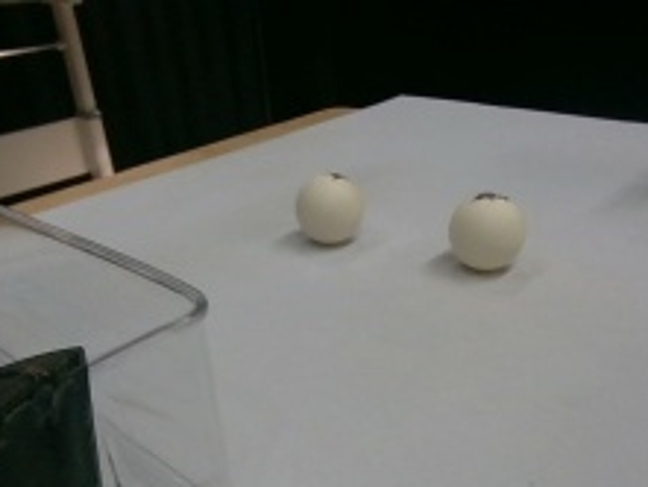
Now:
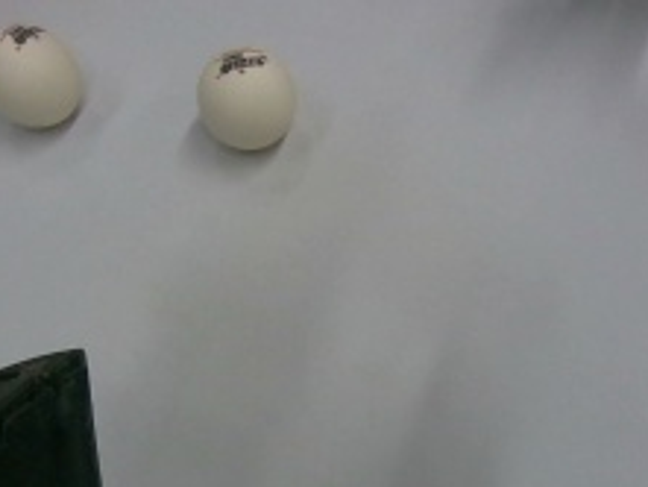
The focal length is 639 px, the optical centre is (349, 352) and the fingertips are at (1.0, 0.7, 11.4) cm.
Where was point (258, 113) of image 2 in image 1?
[497, 235]
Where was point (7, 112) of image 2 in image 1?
[306, 228]
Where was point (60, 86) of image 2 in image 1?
[352, 211]
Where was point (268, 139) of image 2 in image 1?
[498, 261]
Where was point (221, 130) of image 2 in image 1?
[462, 247]
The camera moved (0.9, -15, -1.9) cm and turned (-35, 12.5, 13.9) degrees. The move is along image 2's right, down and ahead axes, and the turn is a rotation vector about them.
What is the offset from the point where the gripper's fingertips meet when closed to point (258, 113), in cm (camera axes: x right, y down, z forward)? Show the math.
Same point in image 1: (497, 235)
Lens distortion: small
Corrected for the turn = (497, 235) rotated by (35, -12.5, -13.9) degrees = (276, -313)
Parallax in y = -313 - 113 = -426 px
Pixels from centre = -313 - 352 = -665 px
Depth = (focal length · move down - pixels from centre · move ahead) / parallax = (639 · (-15) - (-665) · (-1.9)) / (-426) = (-9585 - 1263.5) / (-426) = -10848.5 / (-426) = 25.5 cm
Right of the camera = (x - centre x) · depth / focal length = (258 - 349) · 25.5 / 639 = -3.6 cm
Down from the camera = (y - centre y) · depth / focal length = (113 - 352) · 25.5 / 639 = -9.5 cm
From the fingertips = (right, down, depth) - fingertips = (-3.6, -9.5, 25.5) - (1.0, 0.7, 11.4) = (-4.6, -10.2, 14.1) cm
Would the fingertips close on that exact spot? no
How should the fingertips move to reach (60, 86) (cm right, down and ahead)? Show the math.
Same point in image 1: (352, 211)
Lens distortion: small
Corrected for the turn = (352, 211) rotated by (35, -12.5, -13.9) degrees = (59, -330)
Parallax in y = -330 - 86 = -416 px
Pixels from centre = -330 - 352 = -682 px
Depth = (focal length · move down - pixels from centre · move ahead) / parallax = (639 · (-15) - (-682) · (-1.9)) / (-416) = (-9585 - 1295.8) / (-416) = -10880.8 / (-416) = 26.2 cm
Right of the camera ≈ -12.0 cm
Down from the camera ≈ -11.0 cm
From the fingertips = (right, down, depth) - fingertips = (-12.0, -11.0, 26.2) - (1.0, 0.7, 11.4) = (-13.0, -11.7, 14.8) cm
Would the fingertips close on that exact spot? no
